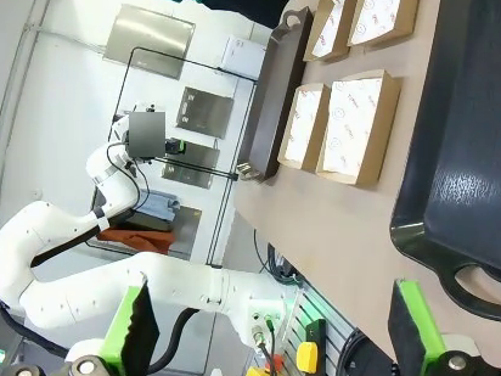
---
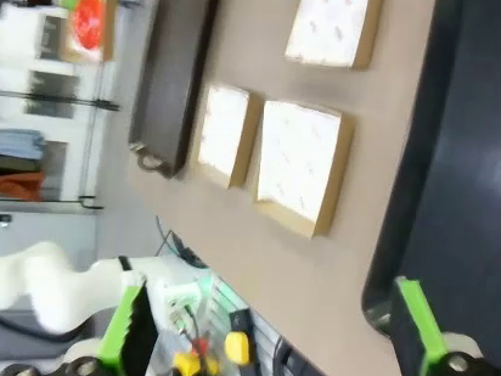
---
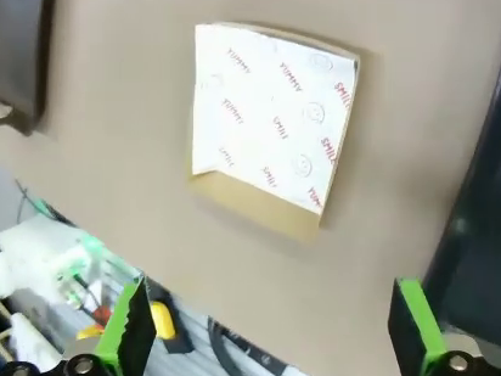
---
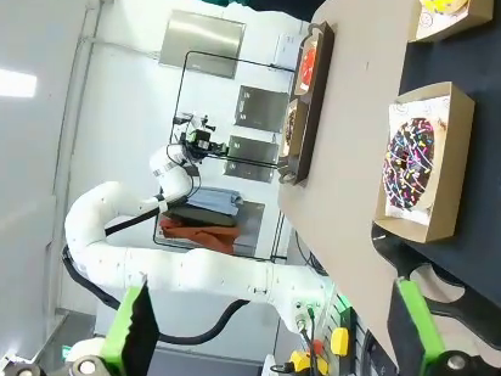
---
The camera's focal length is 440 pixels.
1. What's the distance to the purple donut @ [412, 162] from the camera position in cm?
~40 centimetres
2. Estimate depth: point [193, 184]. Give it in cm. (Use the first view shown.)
~426 centimetres
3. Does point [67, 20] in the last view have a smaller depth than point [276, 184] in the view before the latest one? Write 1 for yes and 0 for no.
0
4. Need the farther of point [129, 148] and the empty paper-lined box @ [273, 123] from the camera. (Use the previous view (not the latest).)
Point [129, 148]
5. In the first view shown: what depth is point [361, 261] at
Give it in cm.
~50 centimetres
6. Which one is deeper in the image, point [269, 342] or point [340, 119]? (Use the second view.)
Point [269, 342]
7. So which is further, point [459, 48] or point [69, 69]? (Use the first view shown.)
Point [69, 69]
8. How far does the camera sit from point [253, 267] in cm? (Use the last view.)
~115 centimetres
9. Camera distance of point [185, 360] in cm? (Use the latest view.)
~457 centimetres
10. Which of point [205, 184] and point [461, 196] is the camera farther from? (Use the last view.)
Point [205, 184]
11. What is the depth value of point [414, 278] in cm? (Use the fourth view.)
~41 centimetres
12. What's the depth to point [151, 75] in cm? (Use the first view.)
~400 centimetres
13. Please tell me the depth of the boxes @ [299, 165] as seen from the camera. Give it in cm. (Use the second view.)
~53 centimetres
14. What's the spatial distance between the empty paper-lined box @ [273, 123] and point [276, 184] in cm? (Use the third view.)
~5 centimetres
